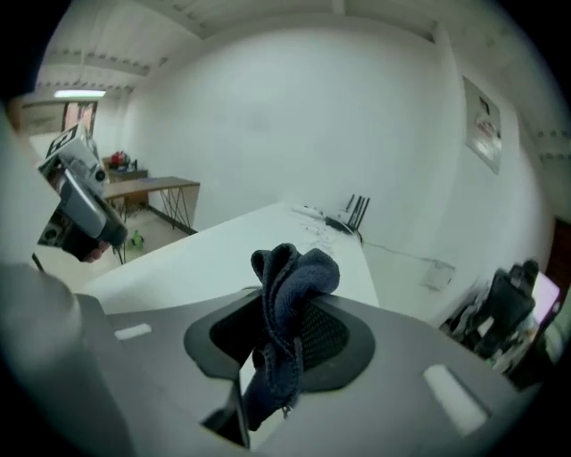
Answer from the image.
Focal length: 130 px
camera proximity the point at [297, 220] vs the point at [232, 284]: The point at [232, 284].
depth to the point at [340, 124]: 0.779 m.
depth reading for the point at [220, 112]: 1.008 m.
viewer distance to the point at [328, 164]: 0.896 m.
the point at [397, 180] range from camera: 0.758 m.
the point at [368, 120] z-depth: 0.701 m.
